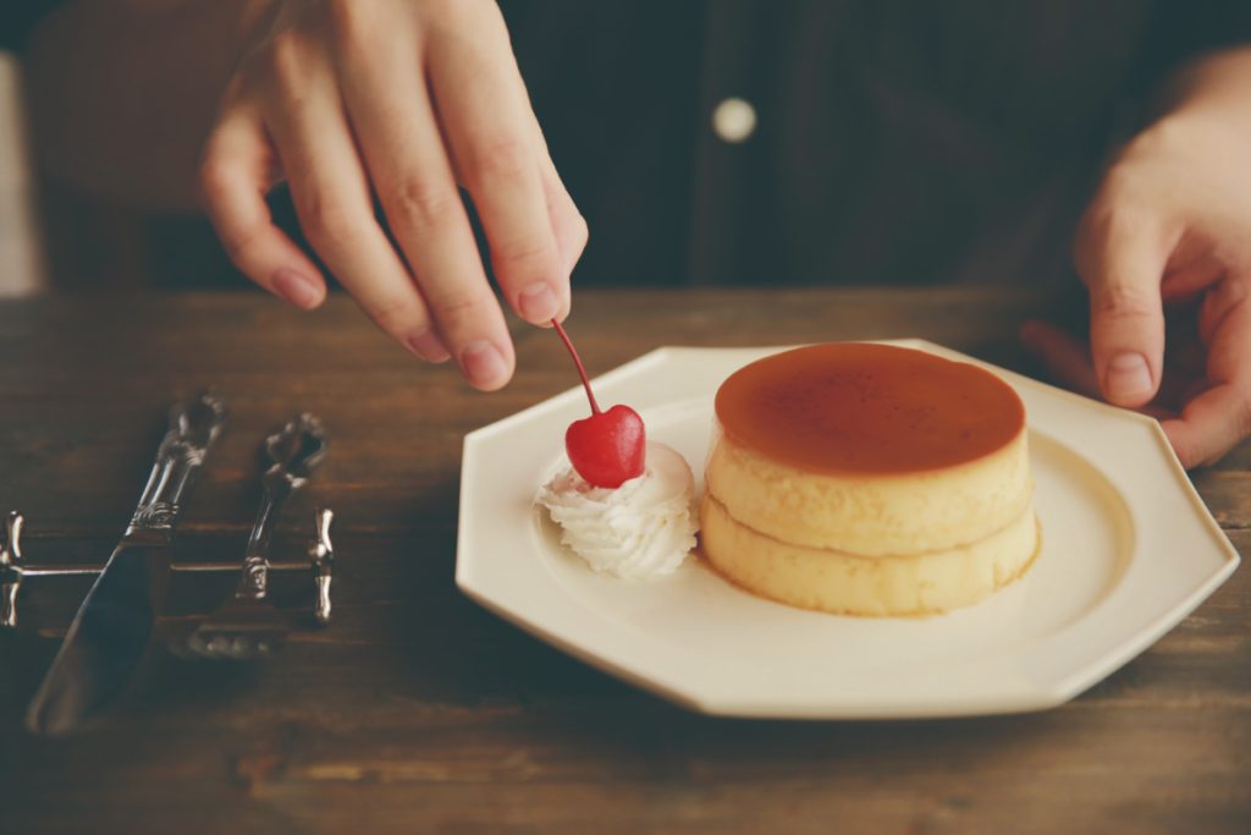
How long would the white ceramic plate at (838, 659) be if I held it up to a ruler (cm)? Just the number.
21.1
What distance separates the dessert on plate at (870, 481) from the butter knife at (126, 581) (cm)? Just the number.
20.9
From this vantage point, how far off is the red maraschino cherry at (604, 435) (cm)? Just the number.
45.8
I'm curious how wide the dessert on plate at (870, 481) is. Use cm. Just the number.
9.2
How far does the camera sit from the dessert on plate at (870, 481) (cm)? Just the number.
43.7
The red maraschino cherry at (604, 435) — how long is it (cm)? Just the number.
5.1
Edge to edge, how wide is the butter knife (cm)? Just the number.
1.9
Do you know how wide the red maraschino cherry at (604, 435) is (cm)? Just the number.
2.4
